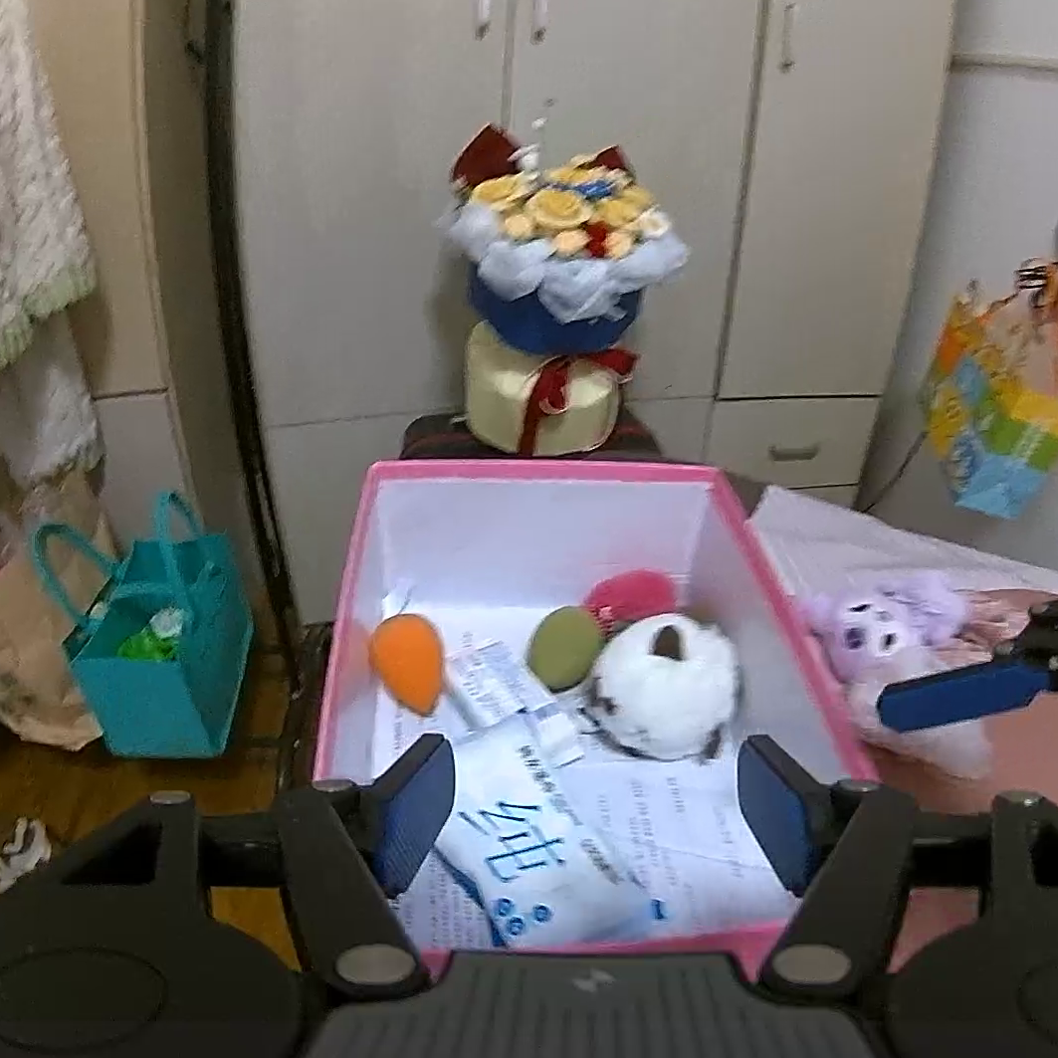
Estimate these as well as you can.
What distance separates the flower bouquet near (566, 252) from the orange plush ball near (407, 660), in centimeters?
Best guess: 49 cm.

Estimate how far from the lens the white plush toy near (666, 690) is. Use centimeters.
36 cm.

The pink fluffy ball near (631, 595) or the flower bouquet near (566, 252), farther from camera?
The flower bouquet sits farther back.

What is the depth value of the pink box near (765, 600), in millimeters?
Depth: 361 mm.

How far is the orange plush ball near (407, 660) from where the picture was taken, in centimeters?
The depth is 39 cm.

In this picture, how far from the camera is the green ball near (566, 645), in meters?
Depth: 0.41 m.

